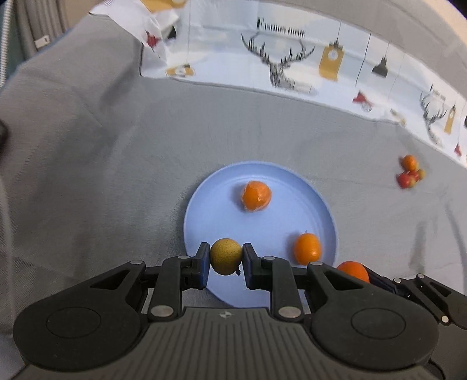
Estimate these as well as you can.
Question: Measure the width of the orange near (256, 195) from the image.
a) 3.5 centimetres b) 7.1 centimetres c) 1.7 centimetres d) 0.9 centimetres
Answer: a) 3.5 centimetres

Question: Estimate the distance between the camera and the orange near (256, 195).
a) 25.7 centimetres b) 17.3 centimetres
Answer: a) 25.7 centimetres

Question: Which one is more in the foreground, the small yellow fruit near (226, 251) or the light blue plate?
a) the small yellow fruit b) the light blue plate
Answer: a) the small yellow fruit

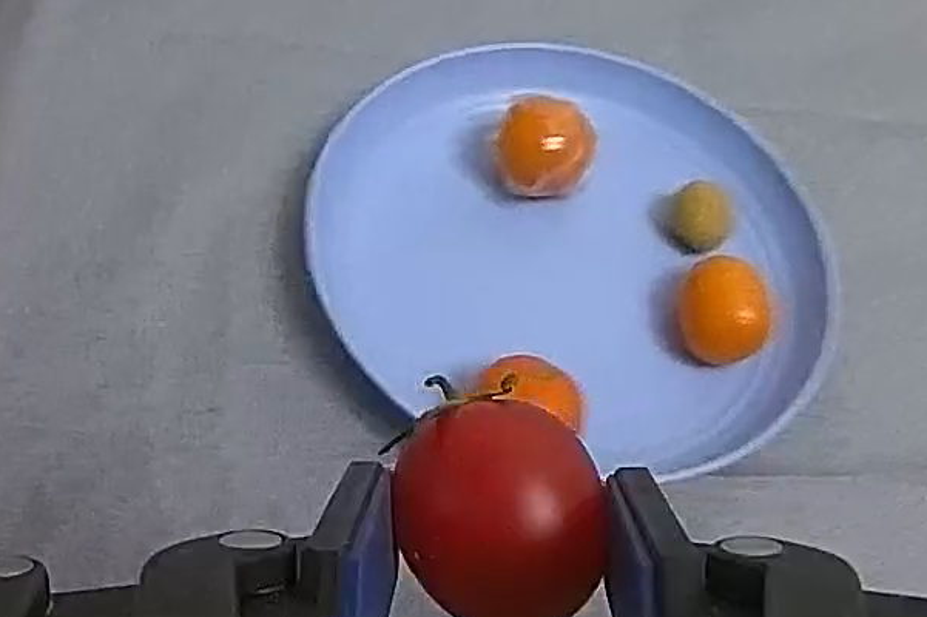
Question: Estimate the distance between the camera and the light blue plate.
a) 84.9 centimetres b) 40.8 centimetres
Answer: b) 40.8 centimetres

